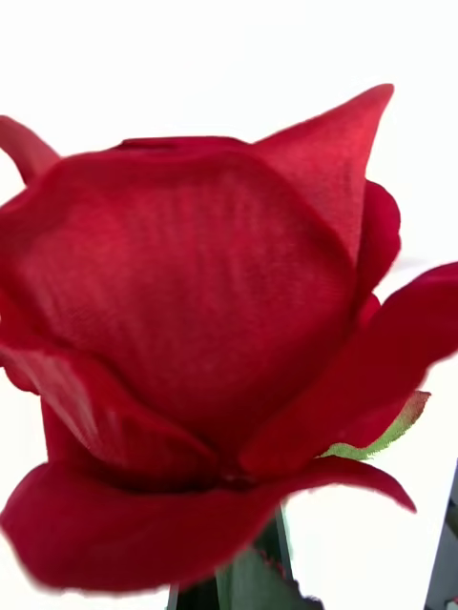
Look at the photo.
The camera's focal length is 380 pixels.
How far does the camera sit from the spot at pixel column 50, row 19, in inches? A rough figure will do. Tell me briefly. Close to 9 inches.
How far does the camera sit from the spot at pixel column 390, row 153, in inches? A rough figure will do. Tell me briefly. Close to 13 inches.
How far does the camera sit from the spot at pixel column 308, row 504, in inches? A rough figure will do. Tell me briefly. Close to 15 inches.
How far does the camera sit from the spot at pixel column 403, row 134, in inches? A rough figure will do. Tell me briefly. Close to 13 inches.
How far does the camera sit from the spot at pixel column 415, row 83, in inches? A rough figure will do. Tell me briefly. Close to 13 inches.
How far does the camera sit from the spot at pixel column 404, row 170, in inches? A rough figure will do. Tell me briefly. Close to 14 inches.
